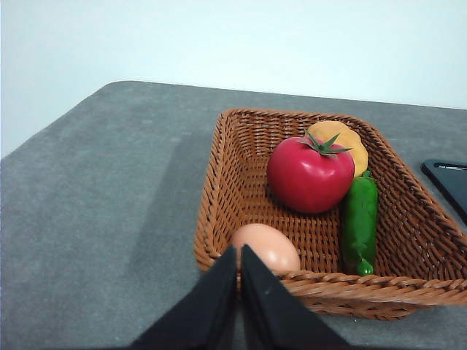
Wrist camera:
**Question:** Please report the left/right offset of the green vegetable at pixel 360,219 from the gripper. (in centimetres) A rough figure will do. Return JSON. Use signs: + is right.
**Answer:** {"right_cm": 11}

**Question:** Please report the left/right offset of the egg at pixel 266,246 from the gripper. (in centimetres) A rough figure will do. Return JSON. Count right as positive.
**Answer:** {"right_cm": 2}

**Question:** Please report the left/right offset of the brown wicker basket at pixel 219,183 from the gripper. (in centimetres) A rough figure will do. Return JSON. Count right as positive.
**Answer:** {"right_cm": -2}

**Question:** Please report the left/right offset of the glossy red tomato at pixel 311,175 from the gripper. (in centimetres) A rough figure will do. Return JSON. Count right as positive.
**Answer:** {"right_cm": 6}

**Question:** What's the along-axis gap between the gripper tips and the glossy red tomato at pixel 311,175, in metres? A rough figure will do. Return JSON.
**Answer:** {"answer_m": 0.17}

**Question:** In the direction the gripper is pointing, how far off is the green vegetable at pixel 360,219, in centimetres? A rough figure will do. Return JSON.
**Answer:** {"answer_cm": 16}

